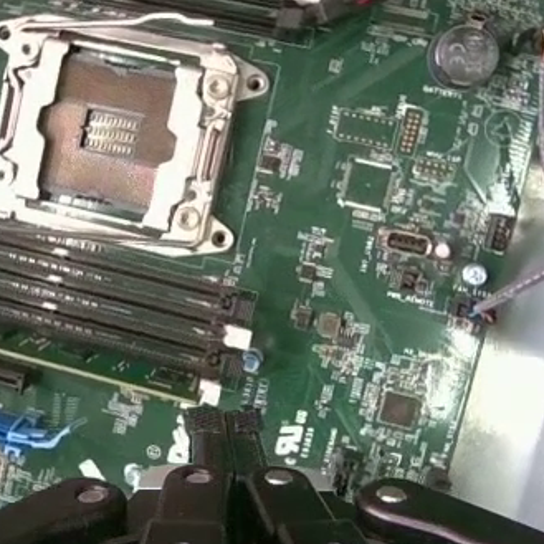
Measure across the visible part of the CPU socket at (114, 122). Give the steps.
Actual size ≈ 8.4 cm
Edges: (0, 99), (227, 146)
Apparent size = sqrt((227 - 0)^2 + (146 - 99)^2) = 232 px
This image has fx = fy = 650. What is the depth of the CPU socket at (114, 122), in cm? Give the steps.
Depth = focal length * actual size / apparent size = 650 * 8.4 / 232 = 23.5 cm
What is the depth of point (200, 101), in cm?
22.5
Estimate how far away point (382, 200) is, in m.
0.224
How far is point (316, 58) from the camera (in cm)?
22.4
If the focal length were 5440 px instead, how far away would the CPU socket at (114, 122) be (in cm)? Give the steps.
Depth = focal length * actual size / apparent size = 5440 * 8.4 / 232 = 197.0 cm
